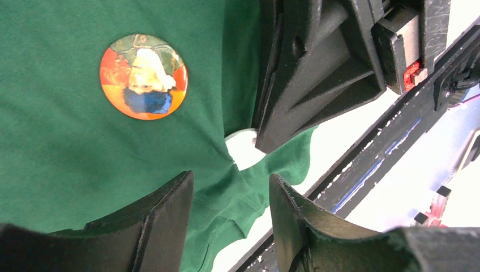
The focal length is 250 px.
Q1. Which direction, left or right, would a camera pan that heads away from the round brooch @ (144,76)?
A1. right

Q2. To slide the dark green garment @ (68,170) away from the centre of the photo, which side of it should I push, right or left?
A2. right

